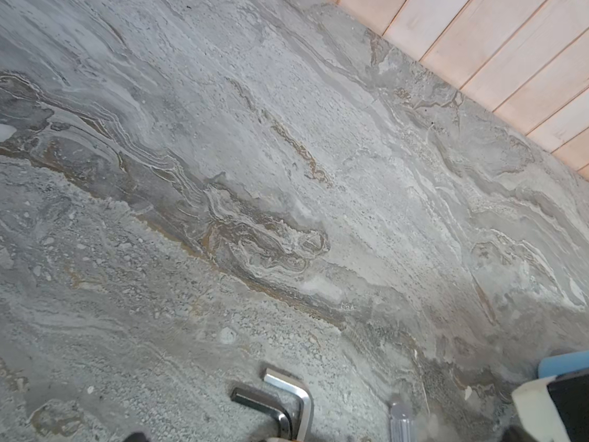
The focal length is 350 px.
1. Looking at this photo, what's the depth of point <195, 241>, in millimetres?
252
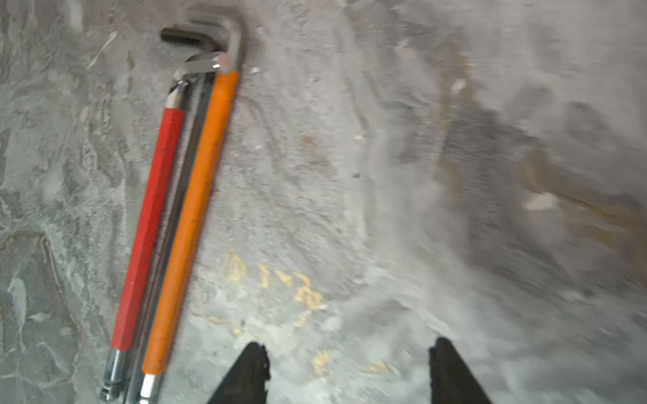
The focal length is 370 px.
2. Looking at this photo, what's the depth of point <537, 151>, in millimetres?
161
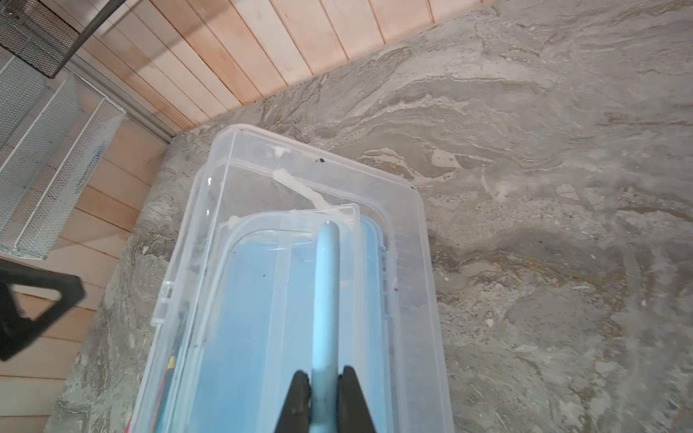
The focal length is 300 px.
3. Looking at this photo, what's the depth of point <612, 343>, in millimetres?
216
